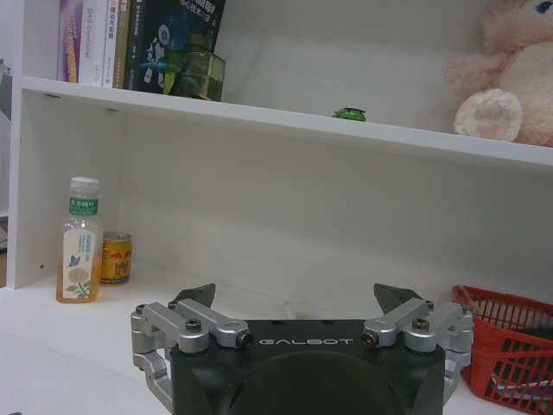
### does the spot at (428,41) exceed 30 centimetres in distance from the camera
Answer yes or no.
yes

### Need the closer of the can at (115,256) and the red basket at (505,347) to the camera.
red basket

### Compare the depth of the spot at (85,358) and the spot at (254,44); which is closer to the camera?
spot at (85,358)

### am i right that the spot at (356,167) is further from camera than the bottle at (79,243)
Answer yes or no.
yes

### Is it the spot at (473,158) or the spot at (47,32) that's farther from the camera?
spot at (47,32)

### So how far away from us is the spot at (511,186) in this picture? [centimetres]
57.6

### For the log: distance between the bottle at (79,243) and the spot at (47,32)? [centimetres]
33.7

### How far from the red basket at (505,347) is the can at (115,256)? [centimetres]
63.4

